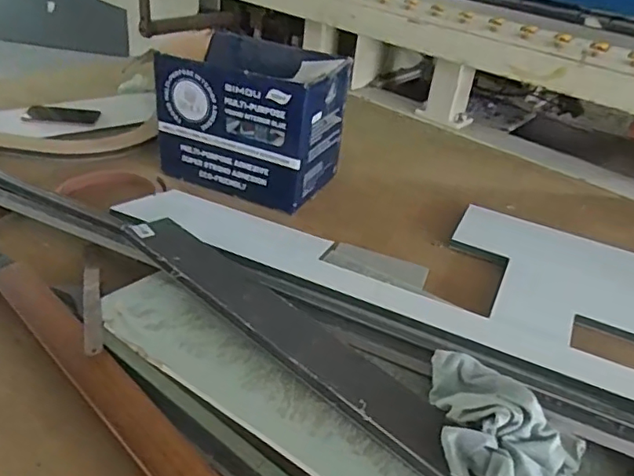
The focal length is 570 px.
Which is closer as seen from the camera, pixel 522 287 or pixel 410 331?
pixel 410 331

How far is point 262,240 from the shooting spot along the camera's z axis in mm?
858

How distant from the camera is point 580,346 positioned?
792 mm

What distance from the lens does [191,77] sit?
99.2 cm

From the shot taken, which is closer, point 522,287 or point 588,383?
point 588,383

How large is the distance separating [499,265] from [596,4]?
654mm

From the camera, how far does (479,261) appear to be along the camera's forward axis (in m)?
0.954

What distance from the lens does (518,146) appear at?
1.444 metres

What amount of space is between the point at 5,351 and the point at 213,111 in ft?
1.746

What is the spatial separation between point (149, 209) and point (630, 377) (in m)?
0.707

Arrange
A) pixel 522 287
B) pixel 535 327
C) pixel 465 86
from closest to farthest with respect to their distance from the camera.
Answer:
pixel 535 327 → pixel 522 287 → pixel 465 86

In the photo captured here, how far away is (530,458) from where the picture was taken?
0.540m

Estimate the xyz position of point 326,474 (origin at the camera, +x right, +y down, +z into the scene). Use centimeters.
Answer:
(0.8, 22.7, 54.7)

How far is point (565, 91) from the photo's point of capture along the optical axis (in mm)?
1043

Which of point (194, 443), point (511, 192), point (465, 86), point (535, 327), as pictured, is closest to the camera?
point (194, 443)

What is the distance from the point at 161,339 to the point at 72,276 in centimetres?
19.2

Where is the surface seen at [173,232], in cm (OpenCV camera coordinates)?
(-20.8, -0.9, 81.1)

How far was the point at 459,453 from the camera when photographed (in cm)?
53.1

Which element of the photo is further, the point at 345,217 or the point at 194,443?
the point at 345,217

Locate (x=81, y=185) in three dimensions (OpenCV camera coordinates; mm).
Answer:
(-436, -97, 1037)

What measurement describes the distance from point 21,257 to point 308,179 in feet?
1.649

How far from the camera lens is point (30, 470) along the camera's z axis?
0.576 meters

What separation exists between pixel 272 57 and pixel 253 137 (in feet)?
0.688
